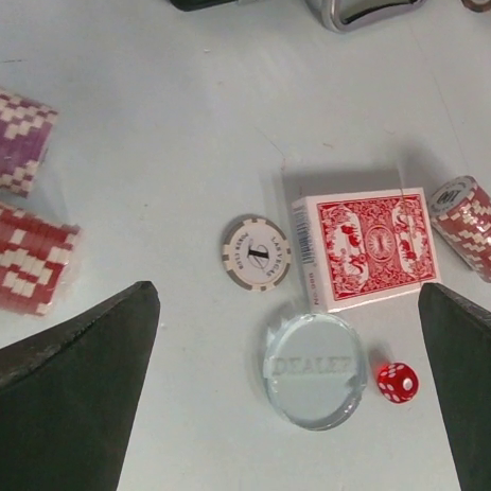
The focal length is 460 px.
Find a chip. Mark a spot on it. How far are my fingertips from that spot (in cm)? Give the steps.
Where the fingertips would meet: pixel (283, 291), depth ~ 14.9 cm
Chip: pixel (256, 244), depth ~ 25.1 cm
Forward = object depth - fingertip depth = 25.1 - 14.9 = 10.2 cm
Right of the fingertips ~ -1.7 cm
Down from the fingertips ~ -1.4 cm
Total distance = sqrt(forward**2 + right**2 + down**2) = sqrt(10.2**2 + (-1.7)**2 + (-1.4)**2) = 10.4 cm
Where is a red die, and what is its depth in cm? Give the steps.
Pixel: (396, 379)
Edge pixels: (383, 367), (412, 396)
Size in pixels = sqrt((412 - 383)**2 + (396 - 367)**2) = 41 px
Real size ~ 2.3 cm
Depth = focal length * real size / size in pixels = 460 * 2.3 / 41 = 25.8 cm
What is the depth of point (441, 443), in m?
0.295
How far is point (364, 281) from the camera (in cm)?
26.3
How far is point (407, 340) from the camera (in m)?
0.295
